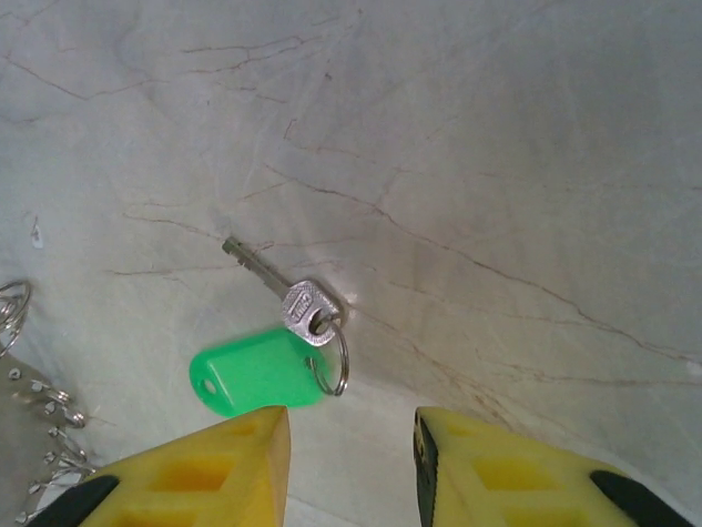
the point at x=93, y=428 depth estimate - 16.3 cm
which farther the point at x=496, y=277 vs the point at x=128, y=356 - the point at x=128, y=356
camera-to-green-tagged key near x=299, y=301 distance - 10.5 cm
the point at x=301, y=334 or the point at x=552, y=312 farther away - the point at x=301, y=334
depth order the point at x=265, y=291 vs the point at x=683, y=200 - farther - the point at x=265, y=291
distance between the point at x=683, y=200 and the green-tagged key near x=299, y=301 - 7.7 cm
